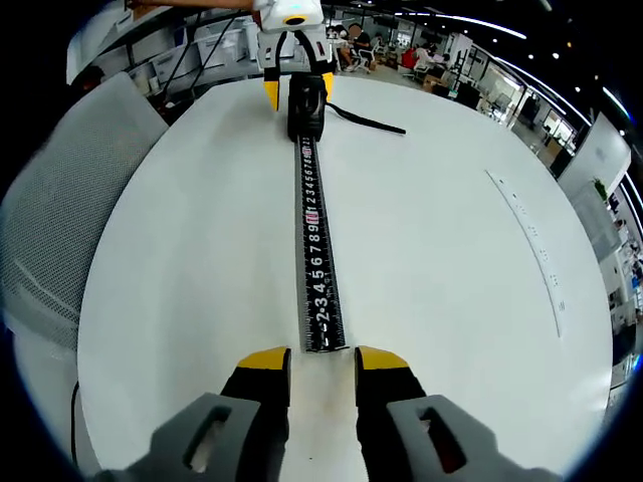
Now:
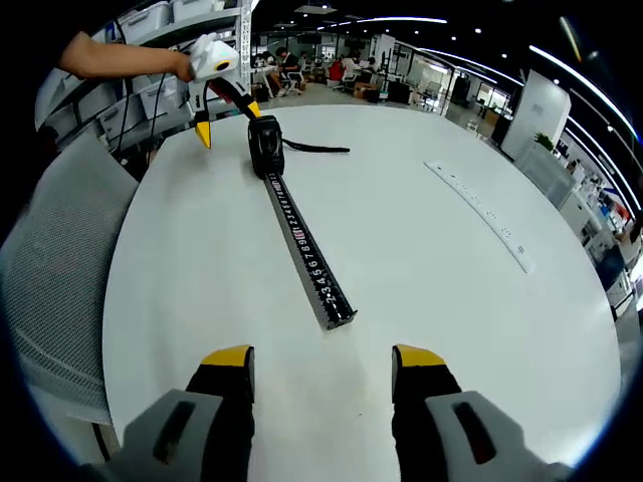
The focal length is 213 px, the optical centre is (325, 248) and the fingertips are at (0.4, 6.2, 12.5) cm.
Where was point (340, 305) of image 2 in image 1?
[332, 329]
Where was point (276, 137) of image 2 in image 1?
[318, 96]
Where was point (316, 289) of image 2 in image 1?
[309, 298]
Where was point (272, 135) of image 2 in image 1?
[313, 93]
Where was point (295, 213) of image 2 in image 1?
[318, 189]
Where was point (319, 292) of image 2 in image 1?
[311, 303]
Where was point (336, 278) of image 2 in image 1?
[337, 288]
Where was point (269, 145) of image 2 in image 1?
[307, 103]
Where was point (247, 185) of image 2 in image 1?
[277, 147]
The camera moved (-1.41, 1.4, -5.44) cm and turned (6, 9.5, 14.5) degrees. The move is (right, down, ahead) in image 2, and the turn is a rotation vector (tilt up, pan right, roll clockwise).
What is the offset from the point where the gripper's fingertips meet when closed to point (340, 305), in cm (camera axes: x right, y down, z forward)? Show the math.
In image 1: (332, 329)
Lens distortion: small
Corrected for the turn = (332, 329) rotated by (-6, -9.5, -14.5) degrees = (320, 355)
Shift in y = 355 - 305 = 50 px
Pixels from centre = 355 - 248 = 107 px
Depth = (focal length × move down - pixels from centre × move ahead) / shift = (213 × 1.4 - 107 × (-5.44)) / 50 = (298.2 - (-582.08)) / 50 = 880.28 / 50 = 17.6 cm
Right of the camera ≈ 1.3 cm
Down from the camera ≈ 4.9 cm
From the fingertips = (right, down, depth) - fingertips = (1.3, 4.9, 17.6) - (0.4, 6.2, 12.5) = (0.9, -1.3, 5.1) cm
Between the fingers? no
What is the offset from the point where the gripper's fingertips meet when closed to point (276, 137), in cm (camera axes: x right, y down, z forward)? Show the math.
In image 1: (318, 96)
Lens distortion: large, but it mostly cancels out here
Corrected for the turn = (318, 96) rotated by (-6, -9.5, -14.5) degrees = (250, 134)
Shift in x = 250 - 276 = -26 px
Pixels from centre = 250 - 325 = -75 px
Depth = (focal length × move right - pixels from centre × move ahead) / shift = (213 × (-1.41) - (-75) × (-5.44)) / (-26) = (-300.33 - 408) / (-26) = -708.33 / (-26) = 27.2 cm
Right of the camera ≈ -7.0 cm
Down from the camera ≈ -16.1 cm
From the fingertips = (right, down, depth) - fingertips = (-7.0, -16.1, 27.2) - (0.4, 6.2, 12.5) = (-7.4, -22.3, 14.7) cm
Between the fingers? no
